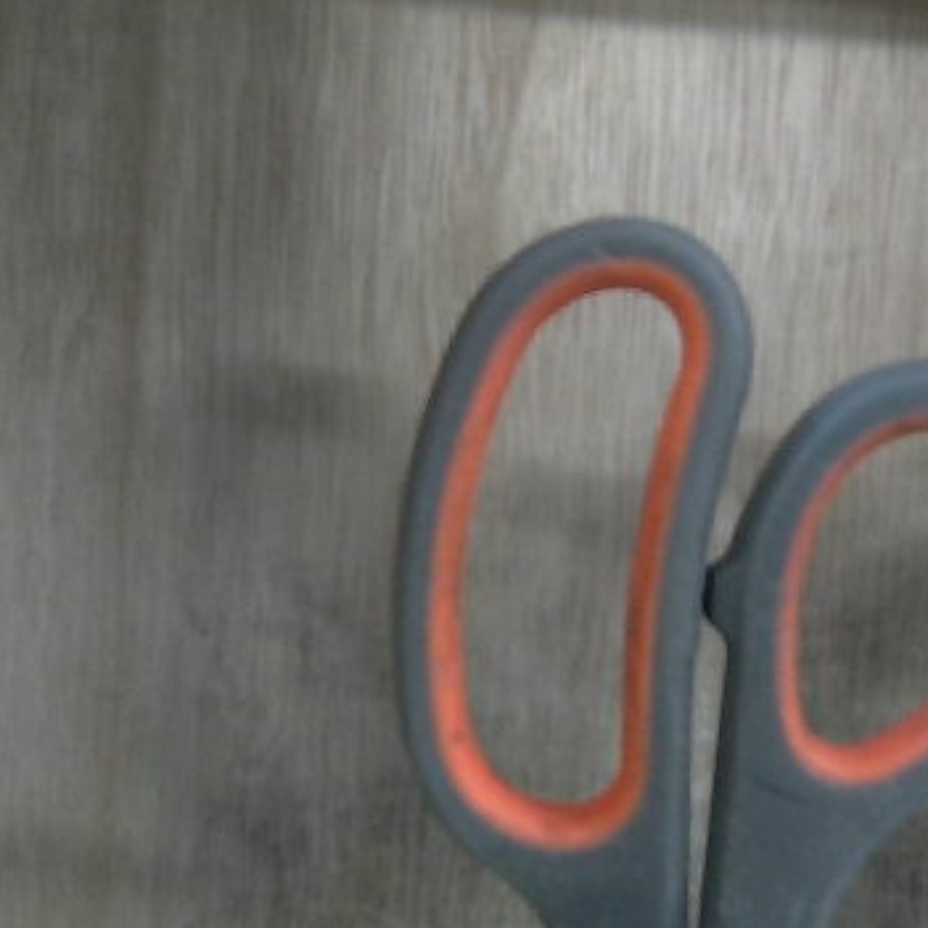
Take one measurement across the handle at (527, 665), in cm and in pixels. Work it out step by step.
Physical size ≈ 3.5 cm
Edge pixels: (399, 653), (691, 682)
Size in the image = √((691 - 399)² + (682 - 653)²) = 293 px
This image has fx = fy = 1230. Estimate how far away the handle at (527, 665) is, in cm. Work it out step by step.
Distance = focal length × physical size / size in the image = 1230 × 3.5 / 293 = 14.7 cm
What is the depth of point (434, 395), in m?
0.142
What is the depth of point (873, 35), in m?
0.171
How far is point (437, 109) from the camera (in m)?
0.173
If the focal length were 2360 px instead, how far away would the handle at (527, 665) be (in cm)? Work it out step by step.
Distance = focal length × physical size / size in the image = 2360 × 3.5 / 293 = 28.2 cm
